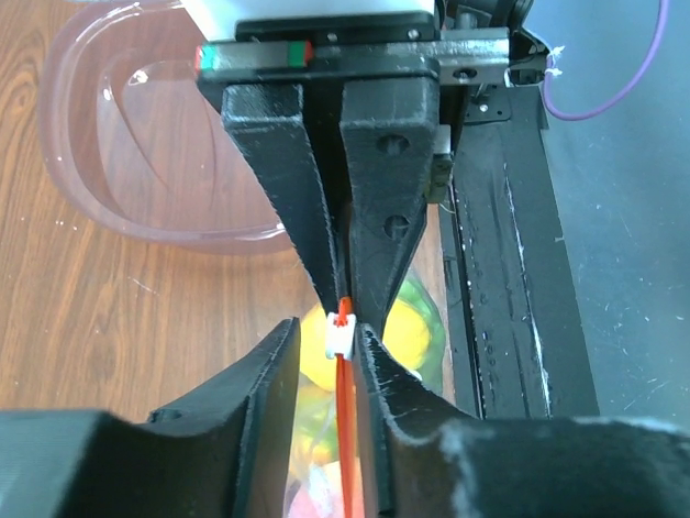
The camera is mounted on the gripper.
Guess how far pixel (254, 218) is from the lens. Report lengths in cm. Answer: 50
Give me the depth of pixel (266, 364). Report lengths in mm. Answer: 101
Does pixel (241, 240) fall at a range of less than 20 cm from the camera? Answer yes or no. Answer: No
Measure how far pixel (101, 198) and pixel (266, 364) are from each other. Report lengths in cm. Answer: 52
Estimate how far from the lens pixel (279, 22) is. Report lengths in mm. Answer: 104
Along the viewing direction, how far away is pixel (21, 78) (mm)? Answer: 596
